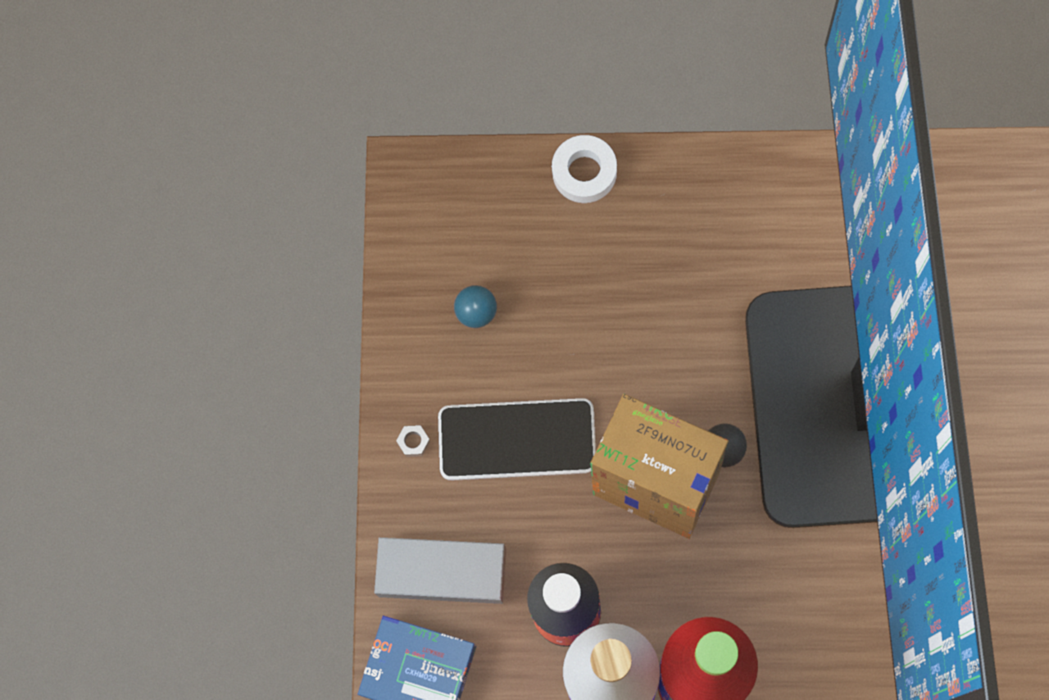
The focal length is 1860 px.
Input: How far off is the bottle at column 707, row 662 from the spot at pixel column 792, row 518 in metres?
Output: Approximately 0.34 meters.
Input: How far off is the ball at column 475, row 306 from the box at column 656, row 465 in metres?
Output: Approximately 0.26 meters.
Input: How far off is the spot at pixel column 882, row 148 from the spot at pixel column 353, row 446 in metres?
Output: Approximately 1.33 meters.
